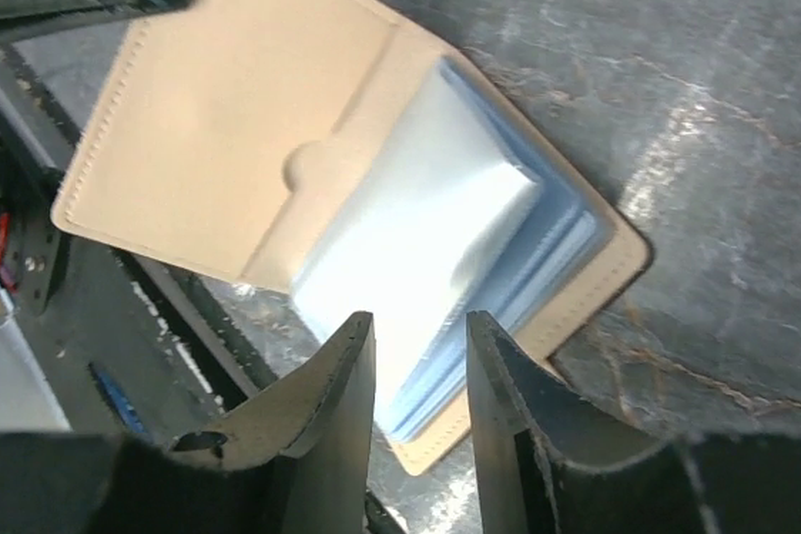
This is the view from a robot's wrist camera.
How far does the tan card holder near x=262, y=83 sit to either side of the jaws? 0.045 m left
What is the remaining forward travel for the fingers to reach the tan card holder near x=262, y=83? ~0.065 m
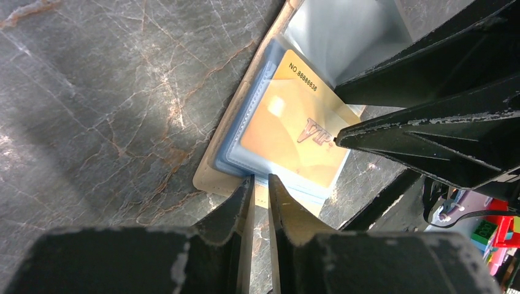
How far does the gold card near x=302, y=114 sit to either side of the jaws? 0.024 m right
What is the remaining forward travel for the fingers to reach the gold card near x=302, y=114? ~0.028 m
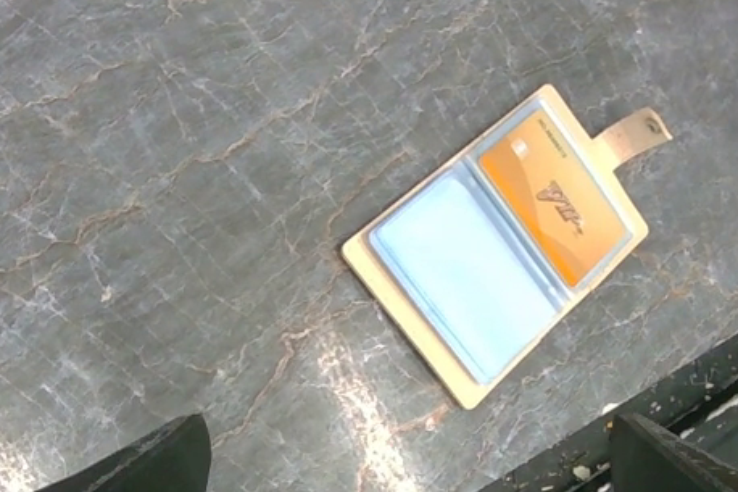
How far does the orange credit card near x=532, y=165 sit to either side of the jaws? 0.064 m right
What is the remaining forward travel for the fingers to reach the orange credit card near x=532, y=165? ~0.229 m
